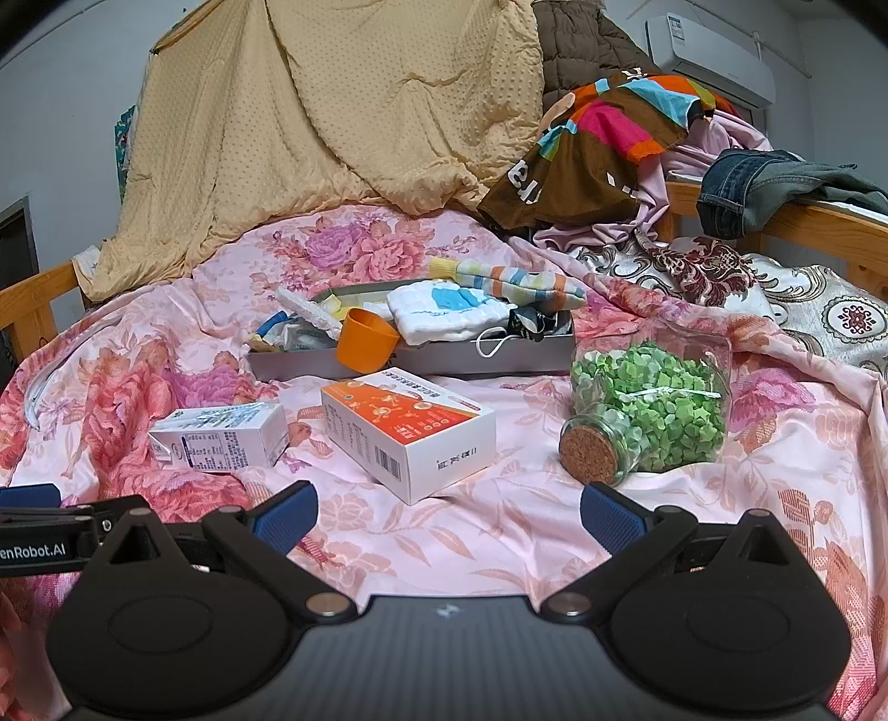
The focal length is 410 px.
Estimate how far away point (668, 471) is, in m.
0.252
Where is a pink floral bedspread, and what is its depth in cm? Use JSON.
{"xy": [510, 537], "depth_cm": 22.6}
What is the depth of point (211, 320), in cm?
54.7
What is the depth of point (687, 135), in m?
0.524
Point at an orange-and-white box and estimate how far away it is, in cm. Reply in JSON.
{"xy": [414, 434], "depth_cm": 25.0}
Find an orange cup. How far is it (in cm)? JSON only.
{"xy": [368, 341], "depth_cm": 34.5}
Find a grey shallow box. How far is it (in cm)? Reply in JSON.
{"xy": [458, 359], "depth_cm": 38.3}
